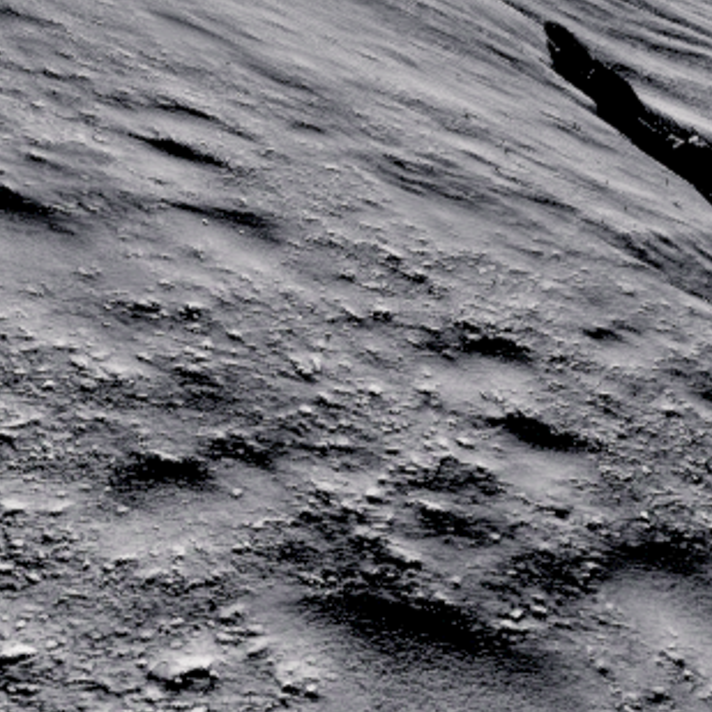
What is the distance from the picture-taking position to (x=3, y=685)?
261 cm

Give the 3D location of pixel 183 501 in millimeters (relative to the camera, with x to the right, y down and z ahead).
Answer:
(-753, 683, 3510)

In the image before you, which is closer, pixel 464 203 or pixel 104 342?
pixel 104 342

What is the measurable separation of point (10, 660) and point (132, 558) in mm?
592

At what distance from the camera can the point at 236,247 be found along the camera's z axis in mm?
5789

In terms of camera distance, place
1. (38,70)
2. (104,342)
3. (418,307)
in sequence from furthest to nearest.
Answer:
1. (38,70)
2. (418,307)
3. (104,342)

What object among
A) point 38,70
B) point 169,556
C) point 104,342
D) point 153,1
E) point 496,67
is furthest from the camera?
point 496,67

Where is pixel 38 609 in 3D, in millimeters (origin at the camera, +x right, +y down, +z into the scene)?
(-1140, 955, 2889)

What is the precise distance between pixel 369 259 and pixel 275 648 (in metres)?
3.87

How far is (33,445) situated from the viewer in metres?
3.62

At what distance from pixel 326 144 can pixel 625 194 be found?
5.11 m

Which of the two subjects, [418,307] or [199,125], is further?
[199,125]

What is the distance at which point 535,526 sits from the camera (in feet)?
12.8

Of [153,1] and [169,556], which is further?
[153,1]

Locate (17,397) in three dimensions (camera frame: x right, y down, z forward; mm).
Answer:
(-1540, 238, 3874)

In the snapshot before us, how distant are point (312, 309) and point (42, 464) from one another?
2219 millimetres

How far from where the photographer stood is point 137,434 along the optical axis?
383 centimetres

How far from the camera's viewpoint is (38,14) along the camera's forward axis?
896cm

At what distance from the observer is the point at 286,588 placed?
319cm

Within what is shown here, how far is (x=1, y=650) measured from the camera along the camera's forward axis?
8.93 ft

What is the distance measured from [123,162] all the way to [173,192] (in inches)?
20.1

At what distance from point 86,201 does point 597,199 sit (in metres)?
6.82

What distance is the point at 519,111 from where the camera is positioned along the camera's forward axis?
511 inches
